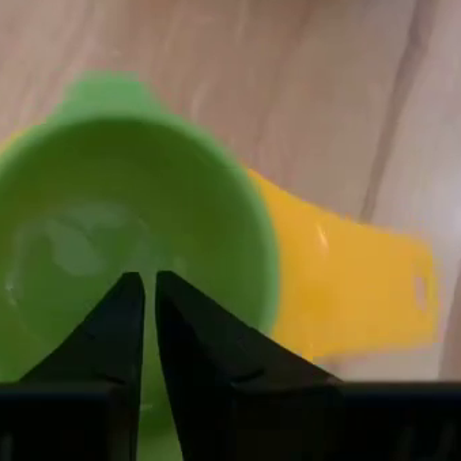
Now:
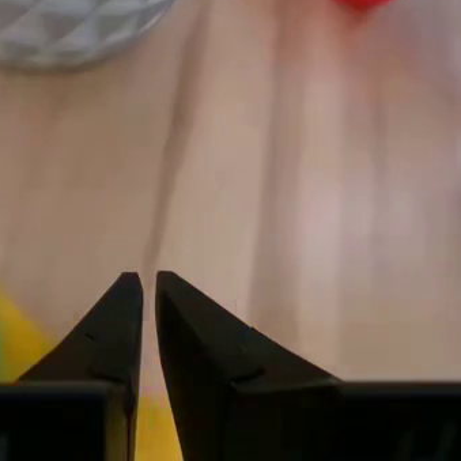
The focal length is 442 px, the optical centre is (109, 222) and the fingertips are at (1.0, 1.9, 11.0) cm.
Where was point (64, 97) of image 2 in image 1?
[308, 15]
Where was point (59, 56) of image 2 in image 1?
out of view
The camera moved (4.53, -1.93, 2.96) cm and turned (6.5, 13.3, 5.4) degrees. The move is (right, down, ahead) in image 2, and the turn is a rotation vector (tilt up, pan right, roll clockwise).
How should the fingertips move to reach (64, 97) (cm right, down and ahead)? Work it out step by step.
In image 1: (308, 15)
Lens distortion: small
Without the rotation = (308, 15) rotated by (-6.5, -13.3, -5.4) degrees = (173, 73)
Parallax in x = 173 - 64 = 109 px
Pixels from centre = 173 - 109 = 64 px
Depth = (focal length · move right - pixels from centre · move ahead) / parallax = (442 · 4.53 - 64 · 2.96) / 109 = (2002.26 - 189.44) / 109 = 1812.82 / 109 = 16.6 cm
Right of the camera = (x - centre x) · depth / focal length = (64 - 109) · 16.6 / 442 = -1.7 cm
Down from the camera = (y - centre y) · depth / focal length = (97 - 222) · 16.6 / 442 = -4.7 cm
Offset = (right, down, depth) - fingertips = (-1.7, -4.7, 16.6) - (1.0, 1.9, 11.0) = (-2.7, -6.6, 5.6) cm
Would closing now pinch that exact spot? no
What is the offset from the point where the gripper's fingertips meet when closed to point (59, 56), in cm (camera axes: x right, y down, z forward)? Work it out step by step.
In image 1: out of view, so can't triangulate
Depth ≈ 15.2 cm
Right of the camera = (x - centre x) · depth / focal length = (59 - 109) · 15.2 / 442 = -1.7 cm
Down from the camera = (y - centre y) · depth / focal length = (56 - 222) · 15.2 / 442 = -5.7 cm
Offset = (right, down, depth) - fingertips = (-1.7, -5.7, 15.2) - (1.0, 1.9, 11.0) = (-2.7, -7.6, 4.2) cm
Would closing now pinch that exact spot? no
